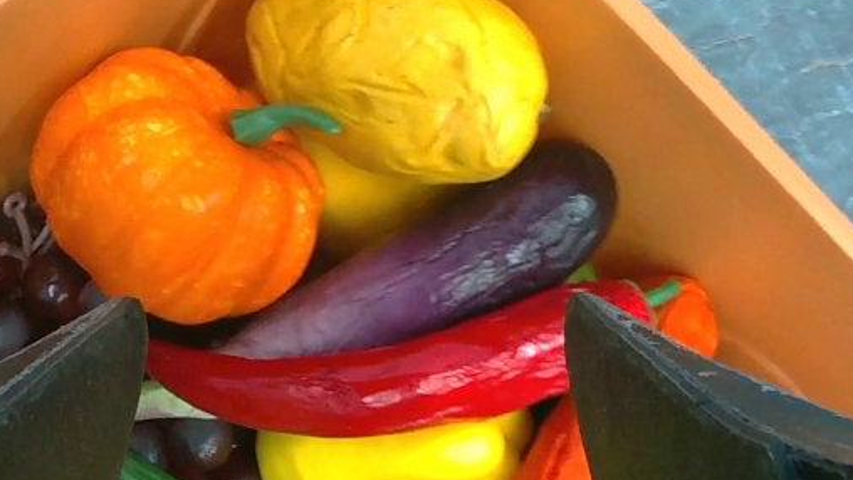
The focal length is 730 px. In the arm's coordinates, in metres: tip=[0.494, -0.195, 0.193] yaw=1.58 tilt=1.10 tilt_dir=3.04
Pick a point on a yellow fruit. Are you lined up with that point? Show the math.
Yellow fruit: pixel (388, 46)
Spot straight below the gripper: (313, 333)
Error right in the image ~ 0.015 m
Error up in the image ~ 0.072 m
Image right, in the arm's axes = (cos(yaw), sin(yaw)) = (cos(1.58), sin(1.58)) = (-0.009, 1.000)
Image up, in the arm's axes = (-sin(yaw), cos(yaw)) = (-1.000, -0.009)
Move = error right * image right + error up * image up = 0.015 * (-0.009, 1.000) + 0.072 * (-1.000, -0.009) = (-0.072, 0.014) m
Target = tip + move = (0.494, -0.195) + (-0.072, 0.014) = (0.422, -0.181) m
Distance to move = sqrt((-0.072)**2 + 0.014**2) = 0.073 m
Lined up (within 0.02 m)? 0.073 >= 0.02, so no
